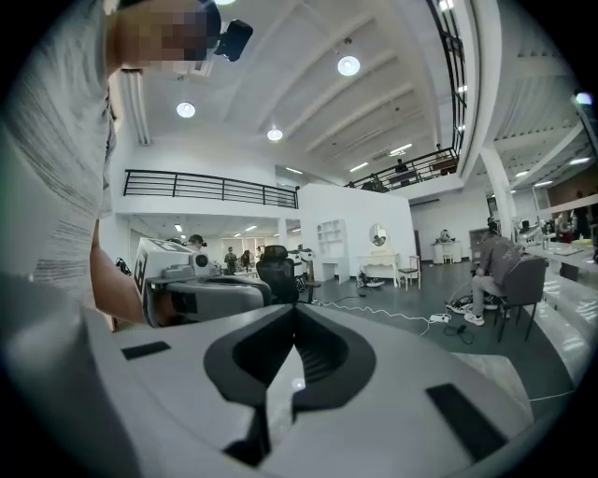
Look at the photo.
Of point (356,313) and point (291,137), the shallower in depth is point (356,313).
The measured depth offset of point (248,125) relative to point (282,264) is 2.95 m.
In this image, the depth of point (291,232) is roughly 7.43 m.
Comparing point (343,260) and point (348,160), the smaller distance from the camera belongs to point (343,260).
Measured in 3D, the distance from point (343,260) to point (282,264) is 2.83 m.
